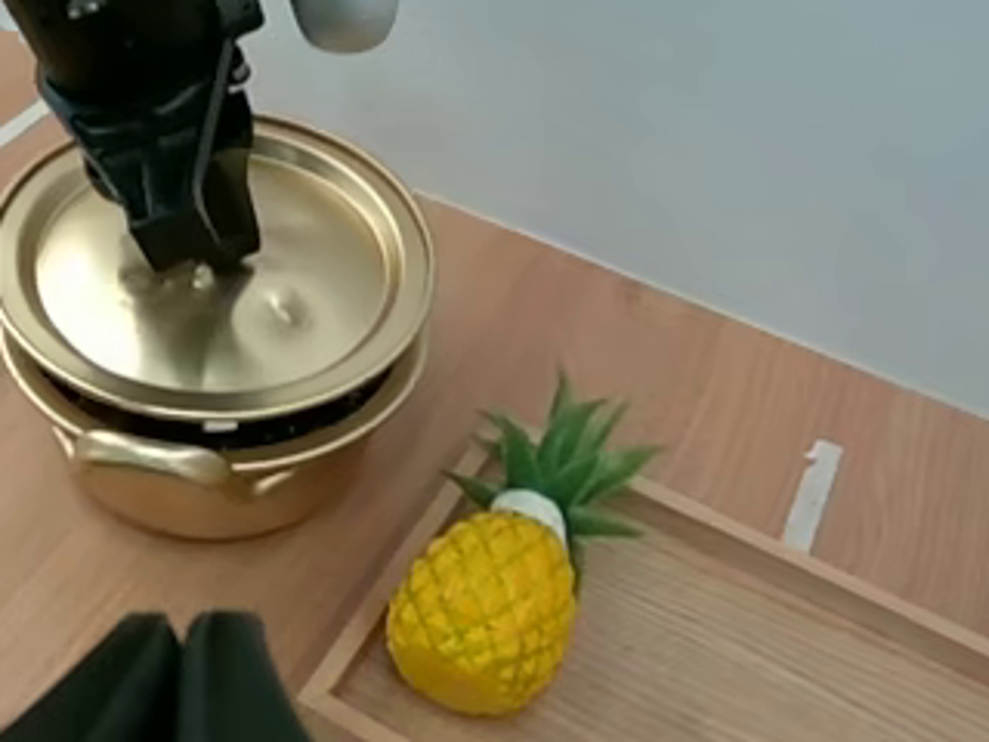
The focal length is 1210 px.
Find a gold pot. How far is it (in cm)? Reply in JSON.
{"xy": [208, 403], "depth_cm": 40.3}
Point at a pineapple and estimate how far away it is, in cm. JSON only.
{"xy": [483, 607], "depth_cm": 38.1}
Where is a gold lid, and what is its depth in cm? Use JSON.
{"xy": [276, 335], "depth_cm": 43.7}
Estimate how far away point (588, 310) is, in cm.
59.1
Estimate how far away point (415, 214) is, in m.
0.48
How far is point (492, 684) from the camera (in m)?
0.38
